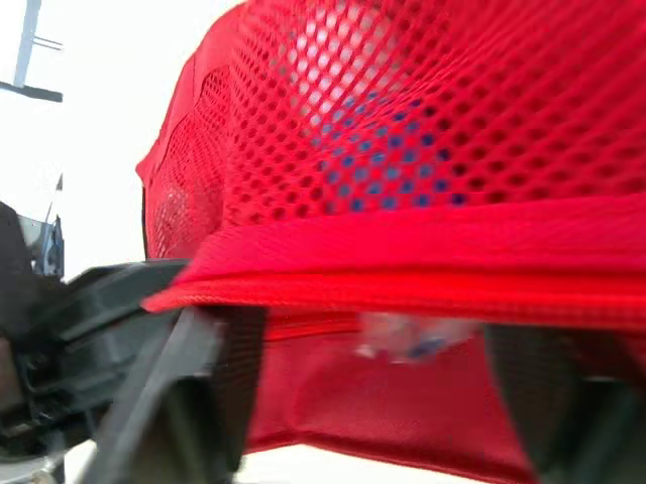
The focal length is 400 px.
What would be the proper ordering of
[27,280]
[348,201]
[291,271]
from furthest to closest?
1. [27,280]
2. [348,201]
3. [291,271]

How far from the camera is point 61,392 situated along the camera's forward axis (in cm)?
10.2

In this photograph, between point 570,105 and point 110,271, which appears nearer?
point 570,105

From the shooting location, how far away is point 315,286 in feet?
0.192

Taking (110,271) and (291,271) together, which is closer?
(291,271)

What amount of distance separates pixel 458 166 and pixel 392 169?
0.014 meters

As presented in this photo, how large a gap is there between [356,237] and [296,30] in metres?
0.070

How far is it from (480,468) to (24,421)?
0.126 m

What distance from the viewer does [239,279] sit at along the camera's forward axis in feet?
0.212

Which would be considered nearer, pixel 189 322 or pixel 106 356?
pixel 189 322

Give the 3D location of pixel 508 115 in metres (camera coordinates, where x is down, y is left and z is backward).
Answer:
(-0.025, -0.036, -0.077)

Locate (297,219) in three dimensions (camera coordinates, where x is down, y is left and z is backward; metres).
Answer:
(-0.004, 0.006, -0.081)

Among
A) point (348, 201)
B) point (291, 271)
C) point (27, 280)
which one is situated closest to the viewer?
point (291, 271)

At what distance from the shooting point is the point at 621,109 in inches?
2.76

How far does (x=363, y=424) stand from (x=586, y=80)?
0.108m

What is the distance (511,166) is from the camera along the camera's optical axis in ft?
0.246

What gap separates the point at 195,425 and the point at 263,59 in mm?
92

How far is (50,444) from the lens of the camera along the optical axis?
0.108m

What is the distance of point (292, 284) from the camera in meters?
0.060

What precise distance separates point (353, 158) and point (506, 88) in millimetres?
34

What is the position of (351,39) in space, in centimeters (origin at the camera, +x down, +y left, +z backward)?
(-5.1, -0.7, -9.9)

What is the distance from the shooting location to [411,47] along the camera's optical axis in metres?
0.093

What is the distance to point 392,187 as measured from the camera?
84mm
